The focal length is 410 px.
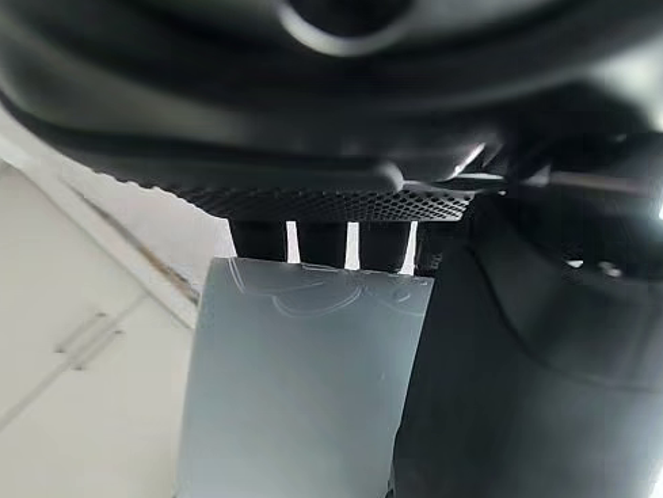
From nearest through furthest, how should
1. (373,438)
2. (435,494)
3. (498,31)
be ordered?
(498,31) < (435,494) < (373,438)

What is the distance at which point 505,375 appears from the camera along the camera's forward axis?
5.9 centimetres

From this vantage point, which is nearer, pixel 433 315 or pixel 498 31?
pixel 498 31

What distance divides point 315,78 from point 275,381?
0.069 metres

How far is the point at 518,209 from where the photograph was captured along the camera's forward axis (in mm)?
59

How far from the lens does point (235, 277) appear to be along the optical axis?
0.354 ft

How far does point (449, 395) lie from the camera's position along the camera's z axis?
0.226 feet

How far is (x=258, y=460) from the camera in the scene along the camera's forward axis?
9.1cm

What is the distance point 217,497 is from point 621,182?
9.8cm

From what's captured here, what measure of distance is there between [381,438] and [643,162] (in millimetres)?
75

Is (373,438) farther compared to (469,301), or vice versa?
(373,438)

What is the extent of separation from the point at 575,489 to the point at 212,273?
0.090m

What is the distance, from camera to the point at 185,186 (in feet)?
0.240

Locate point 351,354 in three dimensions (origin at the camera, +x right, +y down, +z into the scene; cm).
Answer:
(0.5, 2.6, 9.8)

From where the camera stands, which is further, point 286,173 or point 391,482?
point 391,482

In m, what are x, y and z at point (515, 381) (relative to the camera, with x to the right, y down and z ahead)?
(0.027, 0.020, 0.058)

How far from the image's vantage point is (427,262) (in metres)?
0.120

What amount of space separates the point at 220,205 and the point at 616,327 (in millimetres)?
76

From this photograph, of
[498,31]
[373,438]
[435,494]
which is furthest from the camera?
[373,438]

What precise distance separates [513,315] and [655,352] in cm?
1.8

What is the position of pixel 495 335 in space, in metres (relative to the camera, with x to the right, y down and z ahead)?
(0.025, 0.013, 0.060)

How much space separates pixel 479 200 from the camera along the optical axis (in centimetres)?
6.5

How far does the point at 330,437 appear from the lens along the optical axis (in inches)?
3.63
